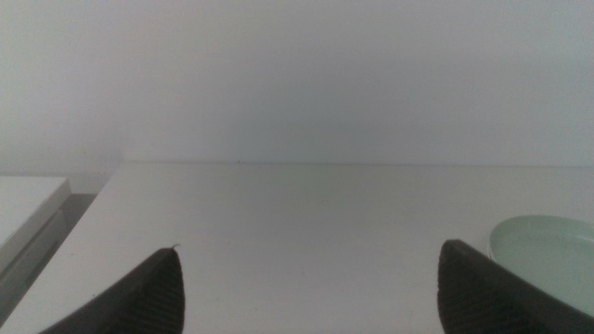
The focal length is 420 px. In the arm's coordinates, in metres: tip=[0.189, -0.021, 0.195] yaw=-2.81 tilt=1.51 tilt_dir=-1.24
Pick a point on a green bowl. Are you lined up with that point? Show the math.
Green bowl: at (548, 264)
Going straight down, the gripper lands: below the image
Gap right in the image ≈ 0.265 m
Gap up in the image ≈ 0.249 m
Image right, in the arm's axes = (cos(yaw), sin(yaw)) = (cos(-2.81), sin(-2.81)) = (-0.946, -0.326)
Image up, in the arm's axes = (-sin(yaw), cos(yaw)) = (0.326, -0.946)
Move = gap right × image right + gap up × image up = 0.265 × (-0.946, -0.326) + 0.249 × (0.326, -0.946) = (-0.170, -0.322) m
Target = tip + move = (0.189, -0.021) + (-0.170, -0.322) = (0.019, -0.343) m
Distance to move = √((-0.170)² + (-0.322)²) = 0.364 m
Lined up (within 0.02 m)? 0.364 ≥ 0.02, so no
